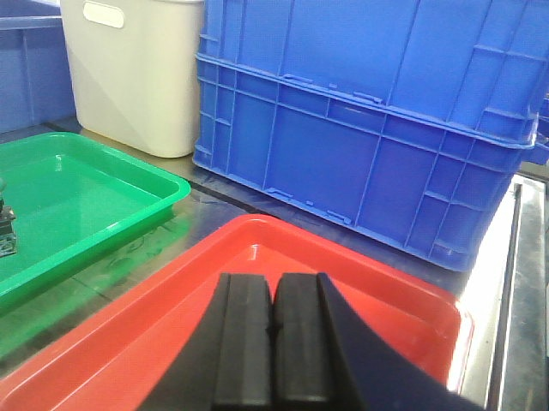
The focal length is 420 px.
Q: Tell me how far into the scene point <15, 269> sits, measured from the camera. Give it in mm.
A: 405mm
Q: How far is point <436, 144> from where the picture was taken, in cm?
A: 46cm
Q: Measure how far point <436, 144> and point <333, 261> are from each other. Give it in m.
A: 0.17m
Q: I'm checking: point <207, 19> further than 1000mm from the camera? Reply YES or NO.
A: NO
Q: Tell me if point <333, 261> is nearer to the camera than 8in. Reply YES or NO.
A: NO
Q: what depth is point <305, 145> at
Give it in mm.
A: 545mm
